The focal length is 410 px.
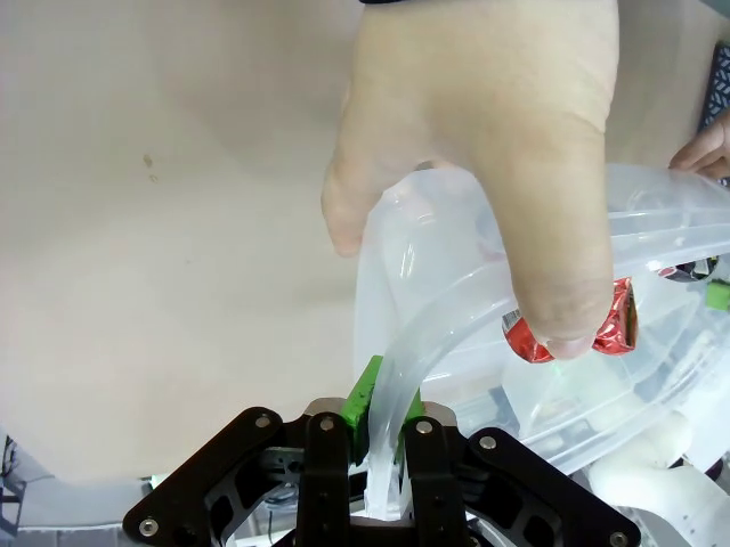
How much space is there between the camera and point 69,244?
26.1 cm

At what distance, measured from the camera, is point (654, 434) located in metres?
0.62

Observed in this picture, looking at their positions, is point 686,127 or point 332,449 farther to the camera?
point 686,127

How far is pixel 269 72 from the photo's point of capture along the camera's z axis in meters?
0.24

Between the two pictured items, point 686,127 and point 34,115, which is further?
point 686,127

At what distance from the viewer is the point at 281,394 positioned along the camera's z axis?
0.45m

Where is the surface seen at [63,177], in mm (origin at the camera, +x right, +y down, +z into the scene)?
(-212, -72, 230)

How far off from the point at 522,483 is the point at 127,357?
37.2 cm

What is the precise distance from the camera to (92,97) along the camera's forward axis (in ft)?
0.68

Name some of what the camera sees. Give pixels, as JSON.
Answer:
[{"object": "red can", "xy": [622, 325]}]

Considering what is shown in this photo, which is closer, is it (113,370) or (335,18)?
(335,18)

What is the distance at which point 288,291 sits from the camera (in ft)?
1.18

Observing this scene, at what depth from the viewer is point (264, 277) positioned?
342 millimetres

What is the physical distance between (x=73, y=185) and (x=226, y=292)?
0.16 meters

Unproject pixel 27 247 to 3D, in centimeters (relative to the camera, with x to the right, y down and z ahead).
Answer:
(-26.4, -2.5, 24.7)

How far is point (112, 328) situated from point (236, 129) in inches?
8.34

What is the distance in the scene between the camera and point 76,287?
28.5cm

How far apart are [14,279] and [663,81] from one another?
66.5 centimetres
